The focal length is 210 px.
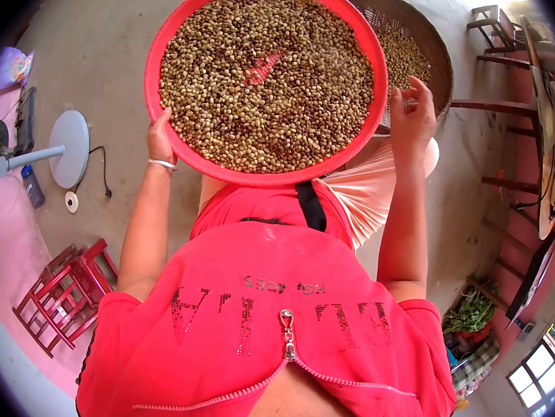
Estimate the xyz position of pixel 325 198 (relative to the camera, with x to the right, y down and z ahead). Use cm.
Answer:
(8.9, -1.8, 39.2)

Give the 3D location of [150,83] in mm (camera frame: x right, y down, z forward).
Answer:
(-245, -239, 302)

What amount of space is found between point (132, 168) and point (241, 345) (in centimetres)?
100.9

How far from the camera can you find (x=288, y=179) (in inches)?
14.99

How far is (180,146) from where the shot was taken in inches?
14.02

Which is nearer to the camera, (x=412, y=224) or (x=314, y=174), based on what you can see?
(x=412, y=224)

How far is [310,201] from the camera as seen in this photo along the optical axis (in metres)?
0.339

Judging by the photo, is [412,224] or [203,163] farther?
[203,163]

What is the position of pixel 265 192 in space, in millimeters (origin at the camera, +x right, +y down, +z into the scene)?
(-20, -26, 358)

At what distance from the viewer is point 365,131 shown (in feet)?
1.274

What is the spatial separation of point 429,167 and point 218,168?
48.0 centimetres

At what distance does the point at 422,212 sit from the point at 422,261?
78 mm

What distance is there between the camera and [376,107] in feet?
1.235

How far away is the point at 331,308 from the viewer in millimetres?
162

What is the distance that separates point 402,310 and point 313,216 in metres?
0.191

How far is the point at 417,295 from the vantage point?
0.262 meters

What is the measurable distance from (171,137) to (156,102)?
84 millimetres

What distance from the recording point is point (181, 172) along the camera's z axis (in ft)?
2.721

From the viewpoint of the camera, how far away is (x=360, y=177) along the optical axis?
46.1cm

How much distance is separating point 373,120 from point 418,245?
26.2cm
